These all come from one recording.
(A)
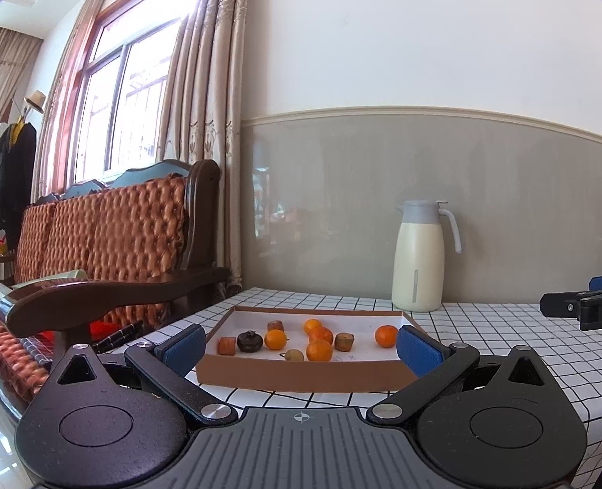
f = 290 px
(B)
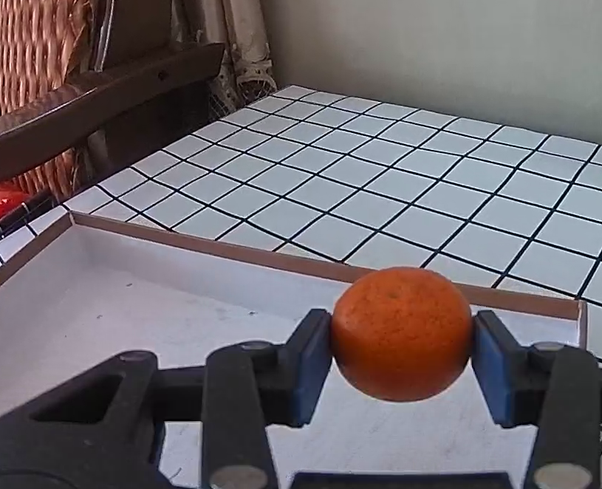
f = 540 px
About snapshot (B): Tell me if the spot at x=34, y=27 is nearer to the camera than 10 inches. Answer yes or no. no
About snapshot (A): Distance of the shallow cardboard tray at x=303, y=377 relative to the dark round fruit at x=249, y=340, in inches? 5.5 inches
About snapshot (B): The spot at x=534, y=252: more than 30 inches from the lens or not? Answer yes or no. no
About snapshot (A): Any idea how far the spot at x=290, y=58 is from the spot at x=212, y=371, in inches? My estimate is 39.2 inches.
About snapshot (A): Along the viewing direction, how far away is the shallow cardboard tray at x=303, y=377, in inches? Approximately 13.0 inches.
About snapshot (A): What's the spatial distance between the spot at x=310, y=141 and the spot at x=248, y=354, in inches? Around 26.1 inches.
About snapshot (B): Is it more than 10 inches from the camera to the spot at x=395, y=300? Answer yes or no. no
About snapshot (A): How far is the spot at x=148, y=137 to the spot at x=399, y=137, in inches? The distance is about 44.4 inches.
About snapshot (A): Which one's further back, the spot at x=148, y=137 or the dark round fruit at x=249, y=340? That would be the spot at x=148, y=137.
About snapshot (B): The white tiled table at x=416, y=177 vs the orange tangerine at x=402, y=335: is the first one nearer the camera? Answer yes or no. no
